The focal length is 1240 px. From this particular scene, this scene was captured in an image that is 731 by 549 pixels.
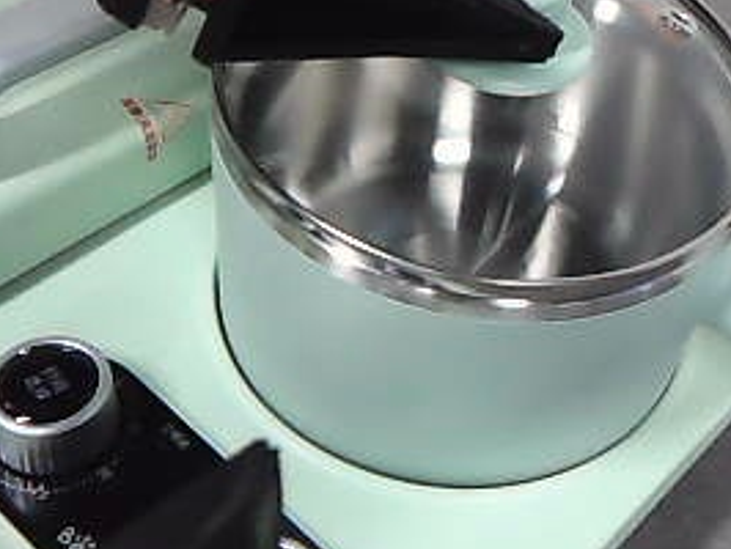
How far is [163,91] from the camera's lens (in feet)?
1.353

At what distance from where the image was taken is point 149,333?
0.392 metres

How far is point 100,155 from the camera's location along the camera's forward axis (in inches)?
15.65

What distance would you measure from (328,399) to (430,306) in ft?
0.196

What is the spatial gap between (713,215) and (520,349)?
2.83 inches

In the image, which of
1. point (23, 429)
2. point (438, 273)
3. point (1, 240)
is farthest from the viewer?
point (1, 240)

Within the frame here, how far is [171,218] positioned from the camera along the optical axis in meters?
0.421

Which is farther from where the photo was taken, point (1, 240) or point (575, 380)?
point (1, 240)

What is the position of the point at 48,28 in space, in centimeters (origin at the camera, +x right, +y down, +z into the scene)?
(-9.1, -7.1, 37.1)

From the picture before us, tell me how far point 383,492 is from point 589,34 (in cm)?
14.2

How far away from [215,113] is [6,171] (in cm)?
8.3

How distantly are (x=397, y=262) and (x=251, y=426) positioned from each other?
9.8cm

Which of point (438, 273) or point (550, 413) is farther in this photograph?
point (550, 413)

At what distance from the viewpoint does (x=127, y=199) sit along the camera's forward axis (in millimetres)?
413

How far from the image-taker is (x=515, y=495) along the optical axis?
1.190 feet

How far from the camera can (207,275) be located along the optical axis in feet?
1.338

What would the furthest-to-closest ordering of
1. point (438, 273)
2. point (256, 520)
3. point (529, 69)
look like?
point (529, 69) > point (438, 273) > point (256, 520)

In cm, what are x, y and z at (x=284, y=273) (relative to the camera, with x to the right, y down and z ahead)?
(-2.0, -0.1, 32.2)

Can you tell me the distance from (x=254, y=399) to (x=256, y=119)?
84 millimetres

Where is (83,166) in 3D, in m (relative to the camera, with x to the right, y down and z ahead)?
(-0.085, -0.034, 0.395)

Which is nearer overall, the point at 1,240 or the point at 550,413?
the point at 550,413

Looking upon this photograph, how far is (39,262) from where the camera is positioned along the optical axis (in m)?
0.400

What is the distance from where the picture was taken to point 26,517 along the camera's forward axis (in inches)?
13.78
